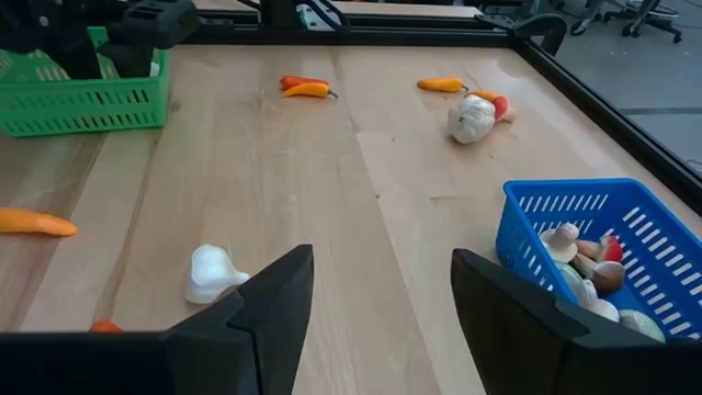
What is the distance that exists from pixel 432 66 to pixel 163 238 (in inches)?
15.97

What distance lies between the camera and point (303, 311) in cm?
8.9

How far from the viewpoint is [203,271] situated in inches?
8.28

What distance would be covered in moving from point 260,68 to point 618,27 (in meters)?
4.16

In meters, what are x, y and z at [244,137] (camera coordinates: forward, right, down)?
(0.346, -0.107, -0.060)

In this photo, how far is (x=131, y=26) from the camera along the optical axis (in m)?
0.26

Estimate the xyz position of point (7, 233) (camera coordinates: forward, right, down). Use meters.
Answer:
(0.247, -0.244, 0.024)

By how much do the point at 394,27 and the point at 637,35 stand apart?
390.9 centimetres

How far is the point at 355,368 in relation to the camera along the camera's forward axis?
208mm

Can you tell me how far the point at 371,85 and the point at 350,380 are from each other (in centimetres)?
34.4

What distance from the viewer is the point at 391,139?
36.6 centimetres

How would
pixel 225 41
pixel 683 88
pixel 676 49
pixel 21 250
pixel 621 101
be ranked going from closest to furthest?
1. pixel 21 250
2. pixel 225 41
3. pixel 621 101
4. pixel 683 88
5. pixel 676 49

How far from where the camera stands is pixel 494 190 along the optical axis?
0.33m

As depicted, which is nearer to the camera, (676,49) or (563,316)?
(563,316)

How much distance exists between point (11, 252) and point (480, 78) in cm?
51.4

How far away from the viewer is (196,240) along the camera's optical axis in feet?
0.85

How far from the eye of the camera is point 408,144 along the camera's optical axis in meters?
0.36

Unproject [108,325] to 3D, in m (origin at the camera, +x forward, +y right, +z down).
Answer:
(0.201, -0.141, 0.072)

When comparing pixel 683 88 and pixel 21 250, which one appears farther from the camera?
pixel 683 88

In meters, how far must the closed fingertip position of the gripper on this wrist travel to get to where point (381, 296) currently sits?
0.14

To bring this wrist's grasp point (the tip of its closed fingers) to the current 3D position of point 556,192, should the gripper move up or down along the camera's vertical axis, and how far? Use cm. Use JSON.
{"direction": "up", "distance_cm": 2.3}

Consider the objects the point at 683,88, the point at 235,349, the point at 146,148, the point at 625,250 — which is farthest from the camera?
the point at 683,88

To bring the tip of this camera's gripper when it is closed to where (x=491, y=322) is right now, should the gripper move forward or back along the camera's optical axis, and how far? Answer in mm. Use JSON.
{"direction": "back", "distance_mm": 27}

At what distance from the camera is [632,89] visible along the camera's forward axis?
2452mm

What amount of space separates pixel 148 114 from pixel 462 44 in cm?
45.2

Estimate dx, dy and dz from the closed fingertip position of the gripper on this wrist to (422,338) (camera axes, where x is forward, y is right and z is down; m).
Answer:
(0.115, 0.033, 0.070)
